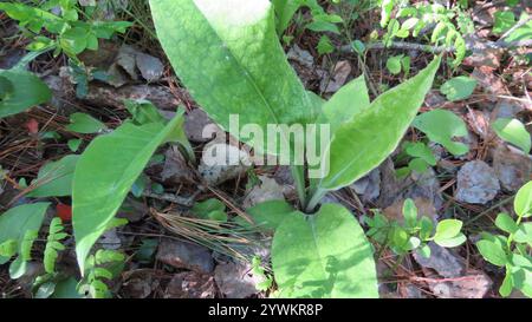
Which of pixel (124, 169) or pixel (485, 17) is the shorter distance from the camera?
=> Pixel (124, 169).
Could you check if pixel (467, 265) is closer to the camera than 340 mm? Reply YES or NO.
=> NO.
What's the range from the camera to the plant stem @ (299, 182)?
=> Around 510 mm.
How far from the camera would you say the dry stick @ (173, 198) is?
=> Around 530 mm.
Report the depth value at pixel (142, 91).
=> Around 583 mm.
How far is the dry stick @ (173, 198) away from the plant stem @ (299, 182)?
=> Around 95 mm.
